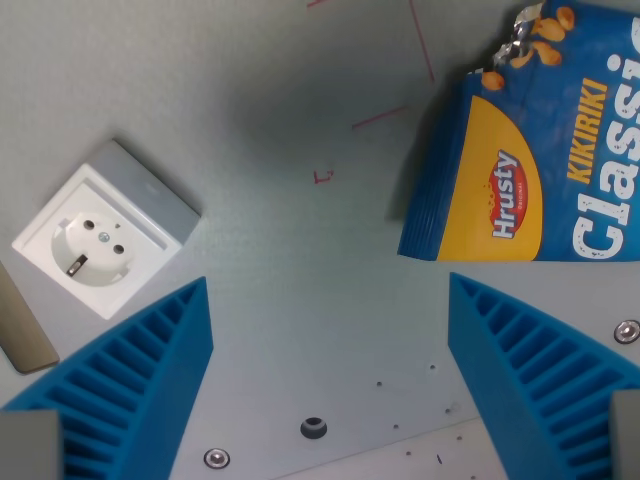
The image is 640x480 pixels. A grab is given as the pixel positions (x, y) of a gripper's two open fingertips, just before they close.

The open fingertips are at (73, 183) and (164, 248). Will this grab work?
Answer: No

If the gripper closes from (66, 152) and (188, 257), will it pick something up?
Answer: Yes

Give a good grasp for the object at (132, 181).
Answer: [[48, 171], [169, 277]]

